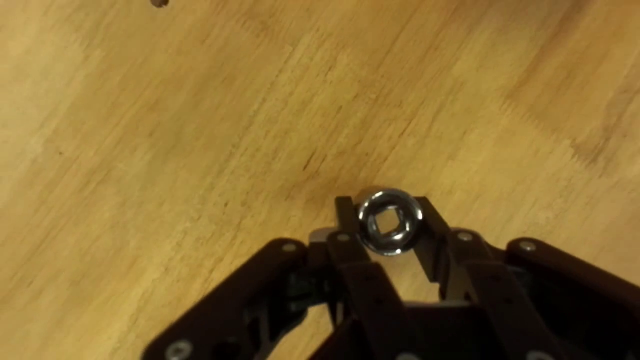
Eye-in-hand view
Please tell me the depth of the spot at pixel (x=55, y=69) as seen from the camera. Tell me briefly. In camera coordinates, the spot at pixel (x=55, y=69) has a depth of 18.1 centimeters.
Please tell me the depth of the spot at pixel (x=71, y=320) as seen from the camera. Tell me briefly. In camera coordinates, the spot at pixel (x=71, y=320) has a depth of 18.4 centimeters.
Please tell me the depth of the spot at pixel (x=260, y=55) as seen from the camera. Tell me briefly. In camera coordinates, the spot at pixel (x=260, y=55) has a depth of 18.6 centimeters.
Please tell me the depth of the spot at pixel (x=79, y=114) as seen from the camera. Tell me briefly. In camera coordinates, the spot at pixel (x=79, y=114) has a depth of 18.3 centimeters.
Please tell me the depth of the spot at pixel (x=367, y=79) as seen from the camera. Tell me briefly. In camera coordinates, the spot at pixel (x=367, y=79) has a depth of 18.9 centimeters.
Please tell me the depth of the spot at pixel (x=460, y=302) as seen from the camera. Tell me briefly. In camera coordinates, the spot at pixel (x=460, y=302) has a depth of 10.1 centimeters.
